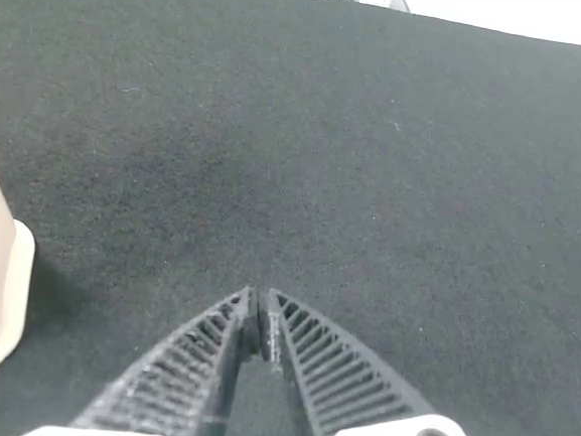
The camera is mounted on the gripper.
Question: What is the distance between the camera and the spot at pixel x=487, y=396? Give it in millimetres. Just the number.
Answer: 191

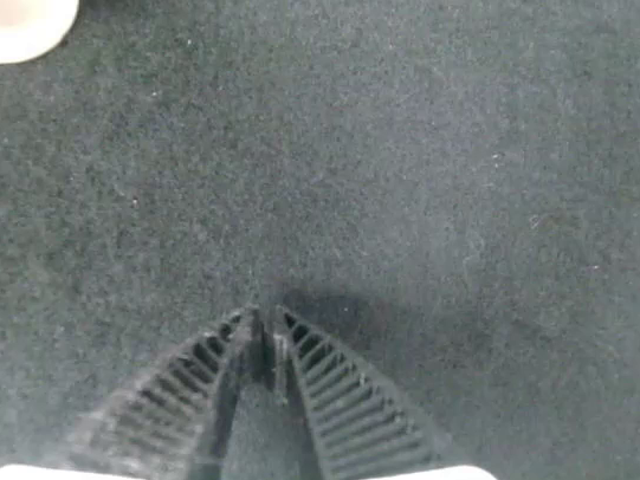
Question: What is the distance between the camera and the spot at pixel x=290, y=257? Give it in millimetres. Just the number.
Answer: 135

